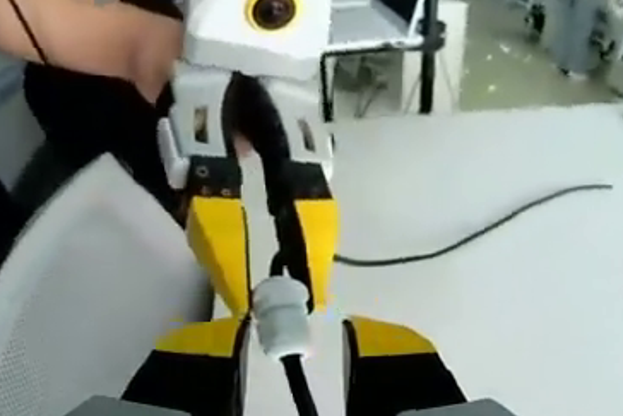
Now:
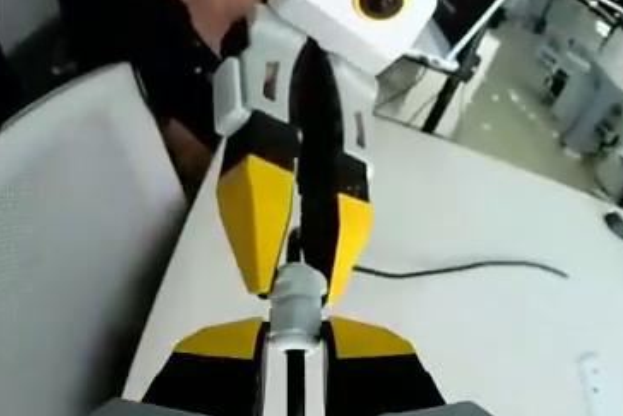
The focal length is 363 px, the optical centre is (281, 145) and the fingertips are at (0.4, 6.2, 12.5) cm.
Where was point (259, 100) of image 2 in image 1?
[193, 146]
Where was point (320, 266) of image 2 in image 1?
[300, 274]
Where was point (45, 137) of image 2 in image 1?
[56, 240]
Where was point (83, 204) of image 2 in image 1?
[110, 289]
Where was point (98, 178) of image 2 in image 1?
[118, 262]
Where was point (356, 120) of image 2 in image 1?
[301, 128]
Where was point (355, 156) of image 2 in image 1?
[304, 161]
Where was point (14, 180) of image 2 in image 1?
[39, 285]
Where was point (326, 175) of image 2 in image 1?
[283, 189]
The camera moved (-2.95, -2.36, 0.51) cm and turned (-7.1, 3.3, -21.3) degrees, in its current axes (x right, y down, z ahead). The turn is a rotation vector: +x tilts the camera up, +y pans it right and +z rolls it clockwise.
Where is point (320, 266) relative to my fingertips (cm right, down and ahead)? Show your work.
Same point in image 1: (300, 274)
Lens distortion: small
Without the rotation = (300, 274) rotated by (7.1, -3.3, 21.3) degrees = (241, 221)
Parallax in x = 241 - 320 = -79 px
Pixels from centre = 241 - 281 = -40 px
Depth = (focal length * move right - pixels from centre * move ahead) / parallax = (363 * (-2.95) - (-40) * 0.51) / (-79) = (-1070.85 - (-20.4)) / (-79) = -1050.45 / (-79) = 13.3 cm
Right of the camera: about 1.5 cm
Down from the camera: about 4.6 cm
Offset = (right, down, depth) - fingertips = (1.5, 4.6, 13.3) - (0.4, 6.2, 12.5) = (1.1, -1.6, 0.8) cm
Between the fingers? maybe
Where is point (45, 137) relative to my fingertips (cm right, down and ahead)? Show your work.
Same point in image 1: (56, 240)
Lens distortion: large, but it mostly cancels out here
Without the rotation = (56, 240) rotated by (7.1, -3.3, 21.3) degrees = (17, 103)
Parallax in y = 103 - 137 = -34 px
Pixels from centre = 103 - 145 = -42 px
Depth = (focal length * move down - pixels from centre * move ahead) / parallax = (363 * (-2.36) - (-42) * 0.51) / (-34) = (-856.68 - (-21.42)) / (-34) = -835.26 / (-34) = 24.6 cm
Right of the camera: about -18.9 cm
Down from the camera: about -0.6 cm
Offset = (right, down, depth) - fingertips = (-18.9, -0.6, 24.6) - (0.4, 6.2, 12.5) = (-19.3, -6.8, 12.1) cm
Between the fingers? no
